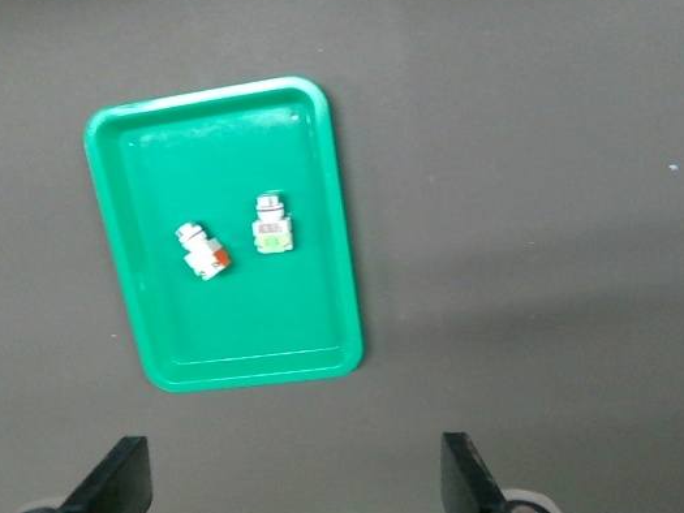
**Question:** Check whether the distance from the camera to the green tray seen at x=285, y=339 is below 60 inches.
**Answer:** Yes

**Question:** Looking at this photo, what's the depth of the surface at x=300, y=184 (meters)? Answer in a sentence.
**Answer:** Measured from the camera, the surface at x=300, y=184 is 0.560 meters away.

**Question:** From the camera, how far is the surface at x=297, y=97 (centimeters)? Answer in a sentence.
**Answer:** Measured from the camera, the surface at x=297, y=97 is 52.5 centimeters away.

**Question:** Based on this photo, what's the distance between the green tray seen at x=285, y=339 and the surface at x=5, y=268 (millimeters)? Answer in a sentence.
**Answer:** Taking depth into account, the green tray seen at x=285, y=339 and the surface at x=5, y=268 are 355 millimeters apart.

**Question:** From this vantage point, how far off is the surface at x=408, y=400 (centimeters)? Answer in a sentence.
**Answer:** In camera coordinates, the surface at x=408, y=400 has a depth of 61.3 centimeters.

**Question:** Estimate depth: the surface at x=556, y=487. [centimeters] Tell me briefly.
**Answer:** The surface at x=556, y=487 sits 62.8 centimeters from the camera.

